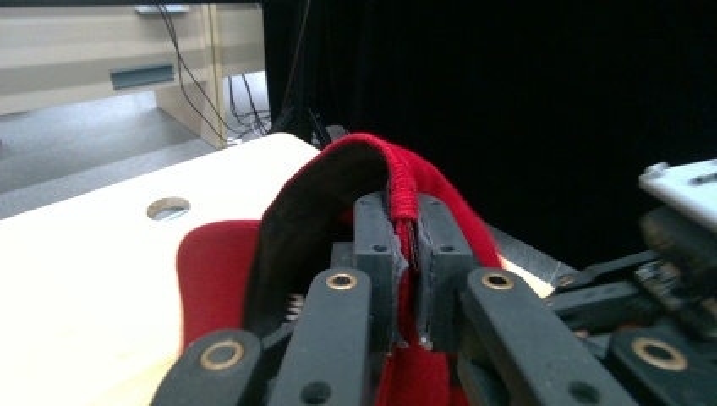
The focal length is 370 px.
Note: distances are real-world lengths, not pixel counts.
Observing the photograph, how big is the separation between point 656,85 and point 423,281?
1.06m

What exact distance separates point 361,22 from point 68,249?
1229 millimetres

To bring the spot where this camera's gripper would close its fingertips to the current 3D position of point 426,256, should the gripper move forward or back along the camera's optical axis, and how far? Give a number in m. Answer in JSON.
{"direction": "back", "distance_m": 0.035}

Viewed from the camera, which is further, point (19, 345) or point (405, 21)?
point (405, 21)

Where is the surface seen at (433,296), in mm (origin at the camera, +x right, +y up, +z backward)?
(16, -20, -77)

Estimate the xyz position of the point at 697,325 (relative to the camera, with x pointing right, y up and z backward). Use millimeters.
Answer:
(145, -52, -156)

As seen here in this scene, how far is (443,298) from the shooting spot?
0.251 ft

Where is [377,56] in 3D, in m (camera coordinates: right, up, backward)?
(0.070, 0.540, -1.348)

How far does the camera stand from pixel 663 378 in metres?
0.05

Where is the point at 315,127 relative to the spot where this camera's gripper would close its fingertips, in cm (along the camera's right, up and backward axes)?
(-18.7, 31.7, -139.2)

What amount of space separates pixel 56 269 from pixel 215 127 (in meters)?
1.42

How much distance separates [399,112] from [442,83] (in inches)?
8.40

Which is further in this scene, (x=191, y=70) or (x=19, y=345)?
(x=191, y=70)

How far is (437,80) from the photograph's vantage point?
1225 millimetres

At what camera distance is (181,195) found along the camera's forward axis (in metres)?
0.46

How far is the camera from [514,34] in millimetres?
1005

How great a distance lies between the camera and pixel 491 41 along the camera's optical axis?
1.05 meters

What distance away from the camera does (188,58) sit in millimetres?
1395

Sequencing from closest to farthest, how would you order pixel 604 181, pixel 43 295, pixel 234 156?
pixel 43 295 → pixel 234 156 → pixel 604 181

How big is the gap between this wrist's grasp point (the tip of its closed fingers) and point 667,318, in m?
0.15

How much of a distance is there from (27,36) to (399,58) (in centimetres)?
110.8

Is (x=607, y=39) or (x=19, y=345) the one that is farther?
(x=607, y=39)

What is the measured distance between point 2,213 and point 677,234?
5.277 feet

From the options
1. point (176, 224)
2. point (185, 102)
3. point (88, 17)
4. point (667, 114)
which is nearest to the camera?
point (176, 224)

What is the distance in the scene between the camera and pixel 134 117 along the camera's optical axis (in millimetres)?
1772

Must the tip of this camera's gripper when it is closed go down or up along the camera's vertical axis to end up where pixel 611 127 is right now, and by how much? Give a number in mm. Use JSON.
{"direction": "up", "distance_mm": 203}

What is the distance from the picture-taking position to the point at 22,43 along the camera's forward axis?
40.53 inches
